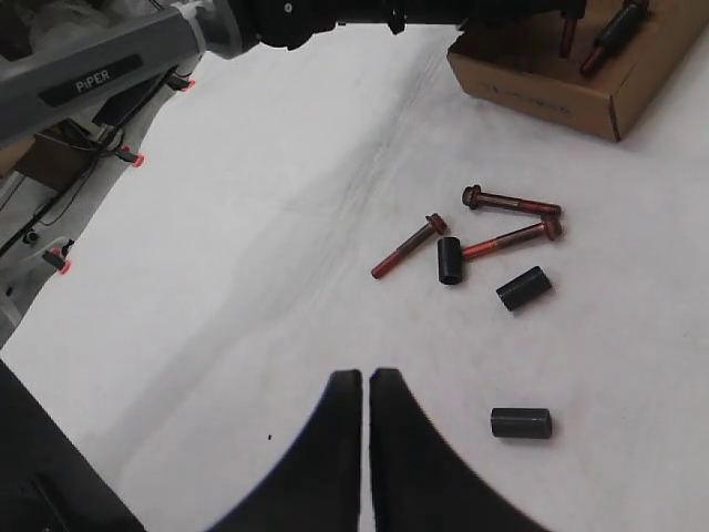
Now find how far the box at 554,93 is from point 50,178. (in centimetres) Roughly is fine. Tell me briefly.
~254 cm
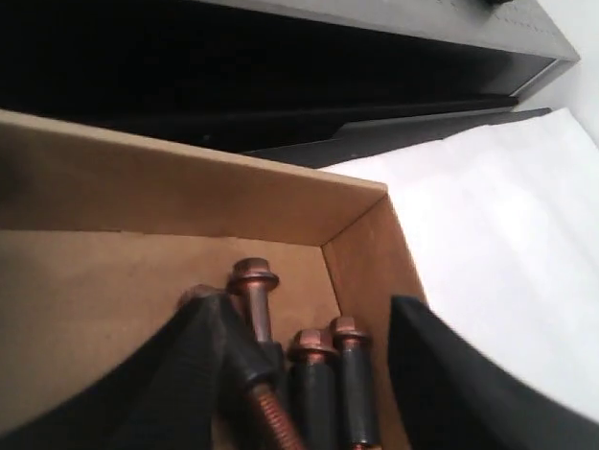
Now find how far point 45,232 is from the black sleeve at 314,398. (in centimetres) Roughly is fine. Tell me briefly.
~10 cm
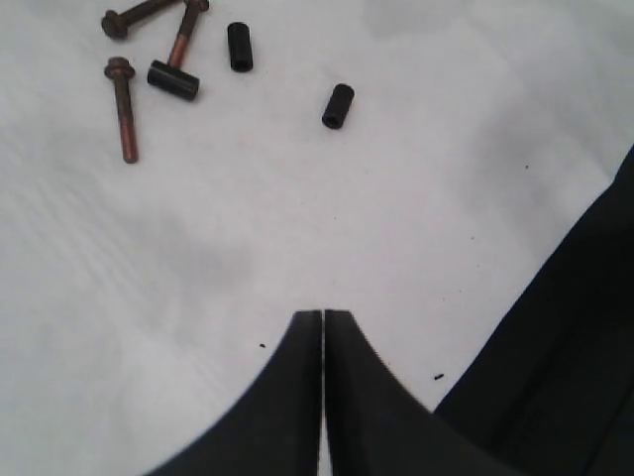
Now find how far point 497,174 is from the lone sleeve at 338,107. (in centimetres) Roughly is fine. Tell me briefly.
~16 cm
